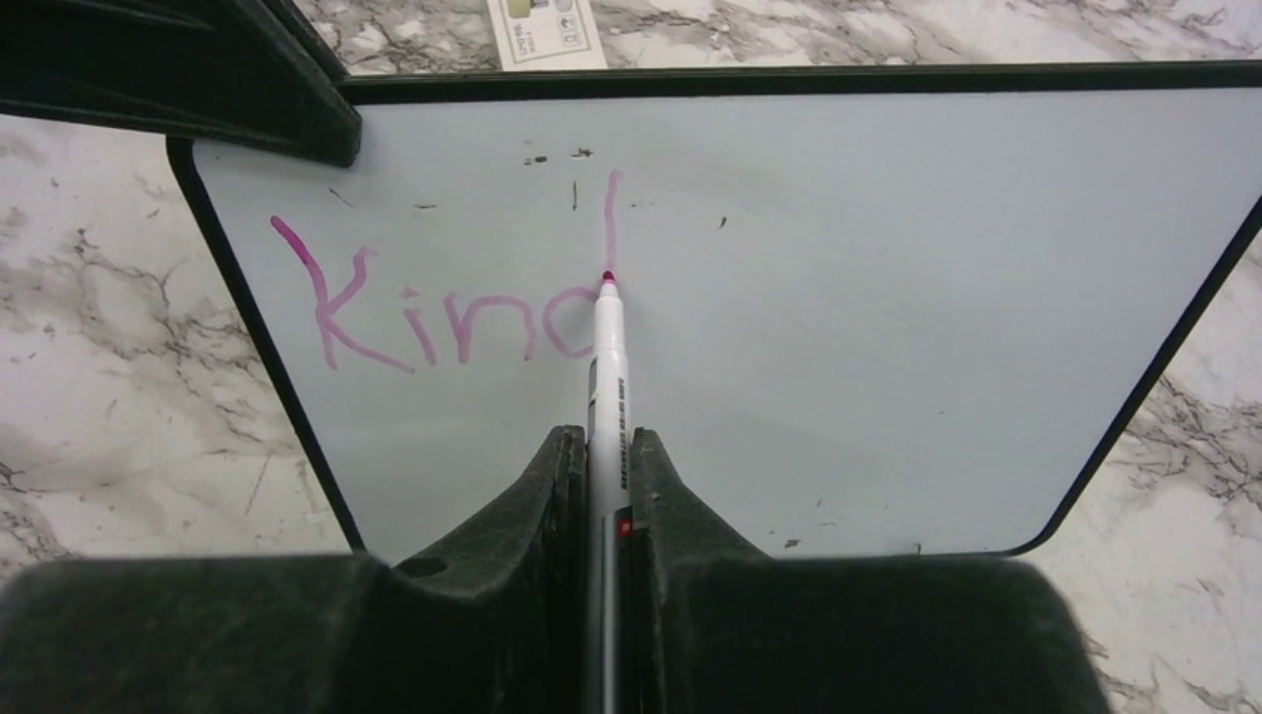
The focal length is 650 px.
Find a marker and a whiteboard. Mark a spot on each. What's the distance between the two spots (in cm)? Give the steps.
Marker: pixel (606, 378), depth ≈ 15.5 cm
Whiteboard: pixel (913, 264), depth ≈ 19.0 cm
Difference across the image ≈ 9.5 cm
Depth difference = 19.0 - 15.5 = 3.5 cm
Straight-line distance = sqrt(difference across the image^2 + depth difference^2) = sqrt(9.5^2 + 3.5^2) = 10.1 cm
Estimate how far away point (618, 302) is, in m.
0.179
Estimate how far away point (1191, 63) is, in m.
0.158
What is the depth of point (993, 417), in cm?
23.3
